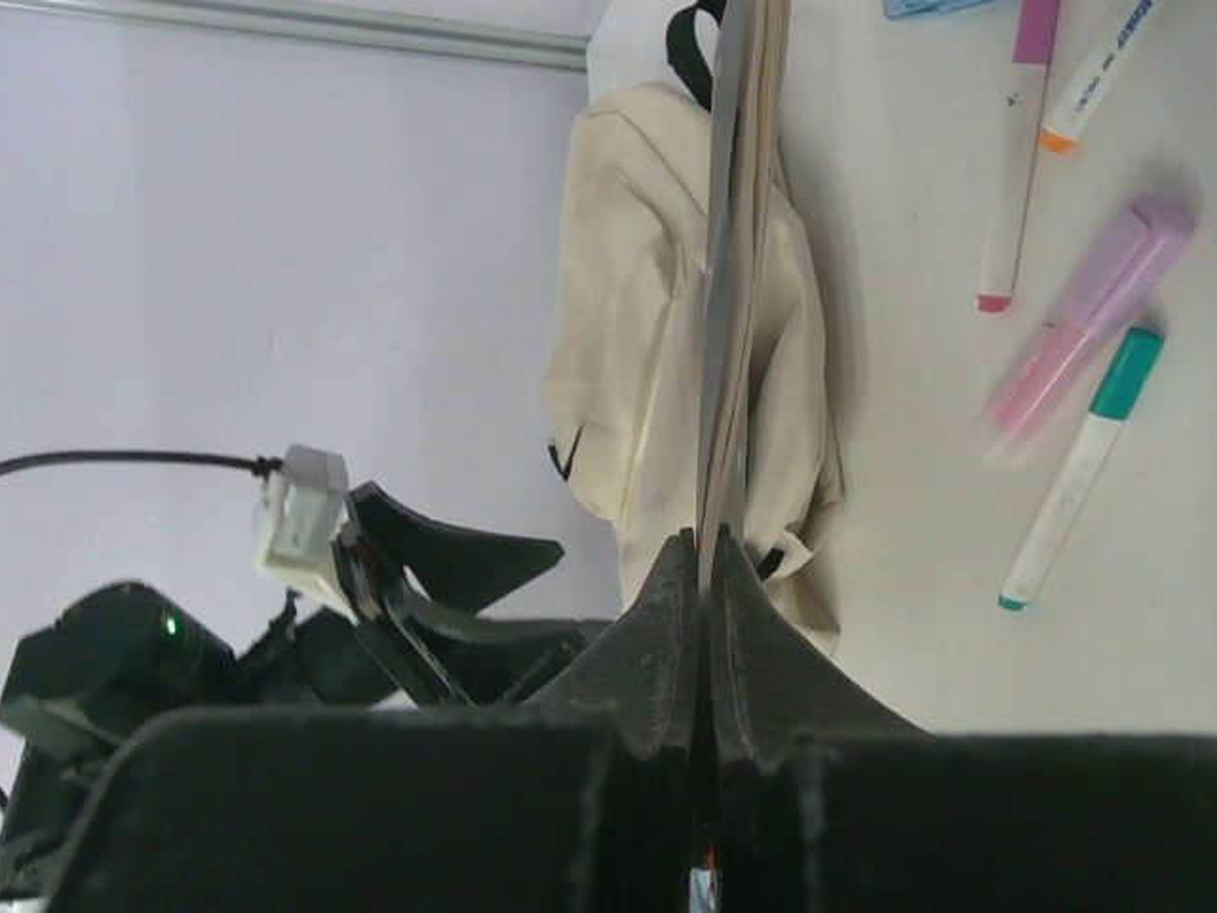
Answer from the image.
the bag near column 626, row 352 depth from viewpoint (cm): 54.0
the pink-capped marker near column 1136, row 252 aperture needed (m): 0.021
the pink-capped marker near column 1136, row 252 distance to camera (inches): 10.2
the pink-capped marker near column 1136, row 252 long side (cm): 11.8
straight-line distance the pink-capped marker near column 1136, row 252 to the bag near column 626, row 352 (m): 0.341
